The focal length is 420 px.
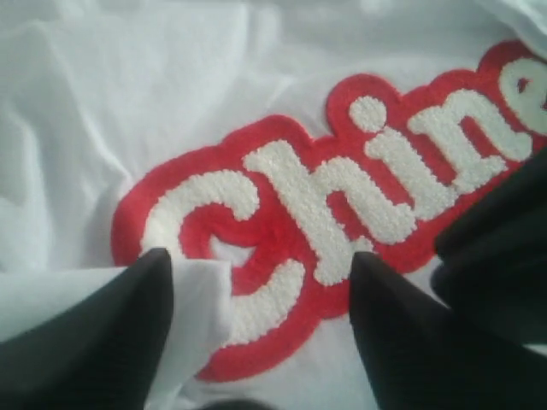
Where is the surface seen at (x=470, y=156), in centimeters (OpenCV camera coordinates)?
(8.9, -1.3, 18.9)

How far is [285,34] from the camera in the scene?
0.20 metres

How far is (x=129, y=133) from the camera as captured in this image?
16.3cm

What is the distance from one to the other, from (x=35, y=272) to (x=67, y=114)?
0.189ft

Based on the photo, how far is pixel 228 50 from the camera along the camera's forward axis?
0.19m

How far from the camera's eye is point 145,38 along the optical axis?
0.18 metres

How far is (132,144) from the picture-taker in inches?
6.43

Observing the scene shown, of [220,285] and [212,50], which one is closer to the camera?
[220,285]

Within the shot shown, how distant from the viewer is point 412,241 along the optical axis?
6.70 inches

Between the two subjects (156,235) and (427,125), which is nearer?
(156,235)

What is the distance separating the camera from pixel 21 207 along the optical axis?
5.76 inches

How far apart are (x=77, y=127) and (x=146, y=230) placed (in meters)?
0.05

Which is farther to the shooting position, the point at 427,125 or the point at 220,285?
the point at 427,125

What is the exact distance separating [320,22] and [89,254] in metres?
0.15

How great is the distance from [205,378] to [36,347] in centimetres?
7.7

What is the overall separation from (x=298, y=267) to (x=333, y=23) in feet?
0.40

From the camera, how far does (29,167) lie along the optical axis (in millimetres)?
152

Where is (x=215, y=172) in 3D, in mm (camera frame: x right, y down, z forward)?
(-23, -6, 170)

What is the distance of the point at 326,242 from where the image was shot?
16.5 centimetres

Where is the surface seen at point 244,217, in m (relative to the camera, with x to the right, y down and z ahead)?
(-0.011, 0.012, 0.165)
